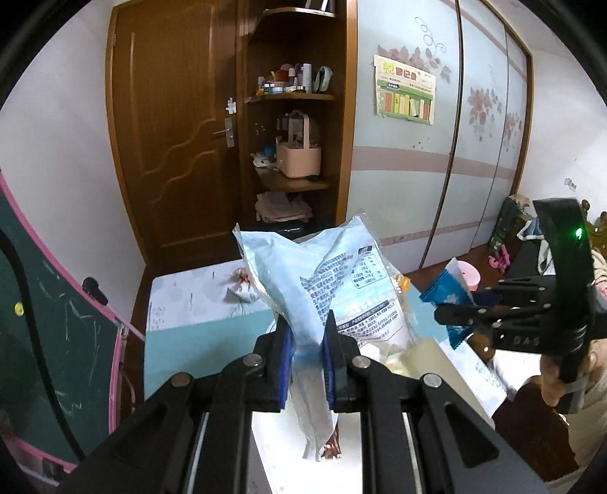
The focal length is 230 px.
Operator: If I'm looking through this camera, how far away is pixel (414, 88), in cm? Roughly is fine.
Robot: 81 cm
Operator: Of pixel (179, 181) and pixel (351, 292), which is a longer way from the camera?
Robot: Pixel (179, 181)
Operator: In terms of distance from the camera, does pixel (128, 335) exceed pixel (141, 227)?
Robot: Nope
